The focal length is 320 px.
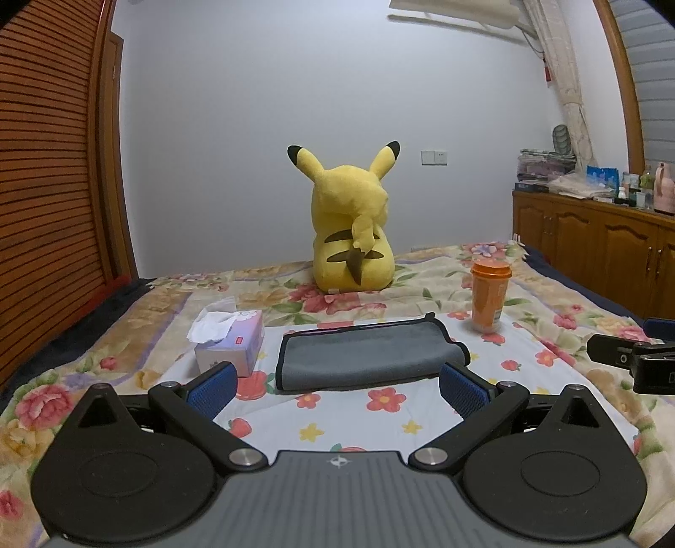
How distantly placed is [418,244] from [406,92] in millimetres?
963

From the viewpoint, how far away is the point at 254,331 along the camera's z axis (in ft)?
1.708

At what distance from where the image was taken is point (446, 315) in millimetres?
659

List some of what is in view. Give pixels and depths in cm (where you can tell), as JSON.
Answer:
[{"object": "grey towel", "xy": [363, 354], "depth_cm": 50.3}, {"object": "slatted wardrobe", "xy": [47, 190]}, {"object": "white flowered cloth", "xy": [380, 417], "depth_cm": 37.7}, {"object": "yellow plush toy", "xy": [352, 234], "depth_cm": 80.9}, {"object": "wooden cabinet", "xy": [599, 249], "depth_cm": 111.6}, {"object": "orange lidded cup", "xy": [490, 297], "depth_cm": 53.8}]

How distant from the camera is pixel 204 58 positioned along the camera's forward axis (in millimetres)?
1374

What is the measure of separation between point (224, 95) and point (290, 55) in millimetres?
457

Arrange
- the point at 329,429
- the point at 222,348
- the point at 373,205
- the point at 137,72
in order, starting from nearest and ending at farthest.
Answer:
the point at 329,429 < the point at 222,348 < the point at 373,205 < the point at 137,72

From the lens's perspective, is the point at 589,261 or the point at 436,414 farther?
the point at 589,261

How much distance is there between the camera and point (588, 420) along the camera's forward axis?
0.218 feet

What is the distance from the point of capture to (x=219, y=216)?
1.732 metres

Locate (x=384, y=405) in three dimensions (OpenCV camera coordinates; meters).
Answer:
(0.058, 0.151, 0.398)

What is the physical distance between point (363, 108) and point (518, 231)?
127.3cm

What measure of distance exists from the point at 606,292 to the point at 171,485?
1.678 metres

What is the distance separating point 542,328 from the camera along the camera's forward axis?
1.903 feet

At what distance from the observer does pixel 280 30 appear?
1.371 m

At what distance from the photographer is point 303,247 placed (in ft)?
6.045

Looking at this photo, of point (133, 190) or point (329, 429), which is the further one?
point (133, 190)

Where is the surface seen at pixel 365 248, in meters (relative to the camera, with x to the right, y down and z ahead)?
(0.062, -0.113, 0.804)
